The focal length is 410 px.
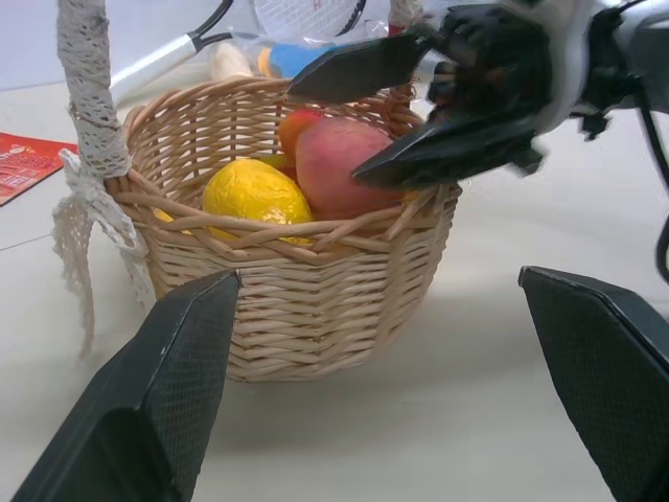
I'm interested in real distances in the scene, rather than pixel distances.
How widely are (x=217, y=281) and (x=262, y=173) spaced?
14.8cm

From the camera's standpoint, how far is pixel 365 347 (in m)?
0.222

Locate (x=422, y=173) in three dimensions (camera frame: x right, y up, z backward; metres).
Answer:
(0.034, 0.031, -0.159)

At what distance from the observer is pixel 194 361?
7.1cm

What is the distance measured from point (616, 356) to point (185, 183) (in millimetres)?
275

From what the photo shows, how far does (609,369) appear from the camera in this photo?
0.226ft

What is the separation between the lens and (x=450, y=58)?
7.85 inches

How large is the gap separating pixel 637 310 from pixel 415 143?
10.0 centimetres

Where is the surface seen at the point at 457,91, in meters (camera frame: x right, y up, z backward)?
(0.057, 0.075, -0.190)

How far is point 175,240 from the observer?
0.579 feet

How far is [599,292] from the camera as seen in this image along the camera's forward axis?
0.244 feet

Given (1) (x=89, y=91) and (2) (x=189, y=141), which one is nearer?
(1) (x=89, y=91)

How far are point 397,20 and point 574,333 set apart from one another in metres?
0.221

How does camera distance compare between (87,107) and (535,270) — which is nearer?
(535,270)

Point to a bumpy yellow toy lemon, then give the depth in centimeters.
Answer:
(254, 196), 21.6 centimeters

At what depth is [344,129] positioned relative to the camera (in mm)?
241

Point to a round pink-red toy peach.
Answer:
(343, 164)

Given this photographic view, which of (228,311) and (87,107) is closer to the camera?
(228,311)

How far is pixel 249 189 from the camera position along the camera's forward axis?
8.61 inches
